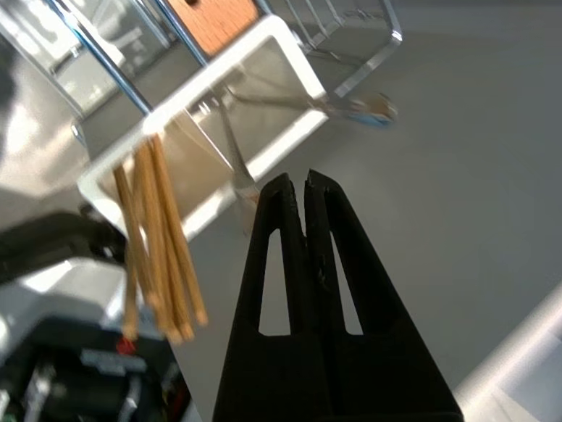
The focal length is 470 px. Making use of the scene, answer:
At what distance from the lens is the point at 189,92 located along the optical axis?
1.140ft

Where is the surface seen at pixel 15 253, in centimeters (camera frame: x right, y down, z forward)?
(-42.2, 6.7, 73.1)

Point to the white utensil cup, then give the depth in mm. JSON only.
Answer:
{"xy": [186, 96], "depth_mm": 348}

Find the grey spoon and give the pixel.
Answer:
[235,158]

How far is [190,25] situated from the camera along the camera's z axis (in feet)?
1.15

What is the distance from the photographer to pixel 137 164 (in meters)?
0.34

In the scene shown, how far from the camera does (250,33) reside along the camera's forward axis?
1.161ft

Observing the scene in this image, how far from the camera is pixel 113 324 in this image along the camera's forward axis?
0.71 m

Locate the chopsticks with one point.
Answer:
(158,237)

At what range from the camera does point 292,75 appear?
1.281 feet

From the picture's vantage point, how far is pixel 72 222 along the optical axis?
754 millimetres

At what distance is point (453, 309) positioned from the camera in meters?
0.22
